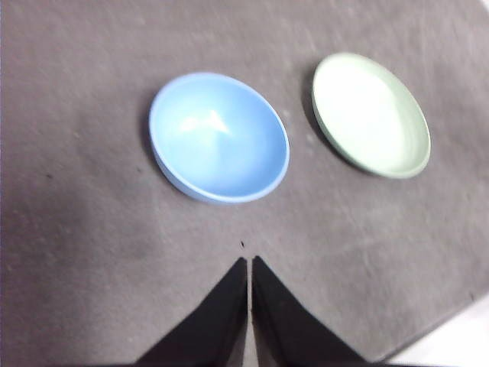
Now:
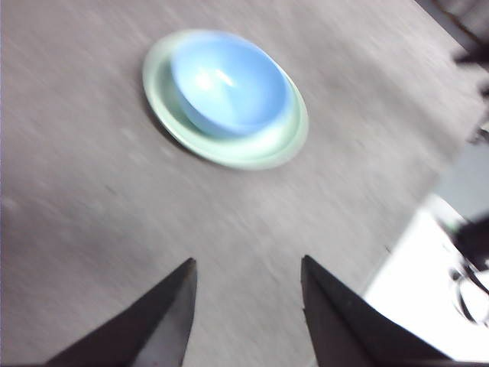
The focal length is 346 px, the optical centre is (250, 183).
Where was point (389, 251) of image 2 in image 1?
[473, 300]
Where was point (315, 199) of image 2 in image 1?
[417, 226]
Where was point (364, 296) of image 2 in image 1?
[440, 324]
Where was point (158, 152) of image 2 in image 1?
[304, 136]
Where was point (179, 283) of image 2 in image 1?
on the gripper
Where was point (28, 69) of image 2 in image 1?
[232, 43]
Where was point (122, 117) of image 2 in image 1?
[285, 100]
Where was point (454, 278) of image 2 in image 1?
out of view
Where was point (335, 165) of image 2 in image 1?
[442, 206]
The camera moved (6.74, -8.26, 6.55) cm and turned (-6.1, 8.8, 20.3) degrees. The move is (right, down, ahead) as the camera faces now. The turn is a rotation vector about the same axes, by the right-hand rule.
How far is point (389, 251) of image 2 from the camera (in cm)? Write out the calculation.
Same point in image 1: (473, 300)
Lens distortion: small
With the camera's turn undone = (473, 300) rotated by (6.1, -8.8, -20.3) degrees = (419, 186)
Parallax in y = 186 − 251 = -65 px
Pixels from centre = 186 − 183 = 3 px
Depth = (focal length × move down − pixels from centre × move ahead) / parallax = (346 × (-8.26) − 3 × 6.55) / (-65) = (-2857.96 − 19.65) / (-65) = -2877.61 / (-65) = 44.3 cm
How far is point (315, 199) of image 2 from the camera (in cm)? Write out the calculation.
Same point in image 1: (417, 226)
Lens distortion: small
With the camera's turn undone = (417, 226) rotated by (6.1, -8.8, -20.3) degrees = (355, 140)
Parallax in y = 140 − 199 = -59 px
Pixels from centre = 140 − 183 = -43 px
Depth = (focal length × move down − pixels from centre × move ahead) / parallax = (346 × (-8.26) − (-43) × 6.55) / (-59) = (-2857.96 − (-281.65)) / (-59) = -2576.31 / (-59) = 43.7 cm
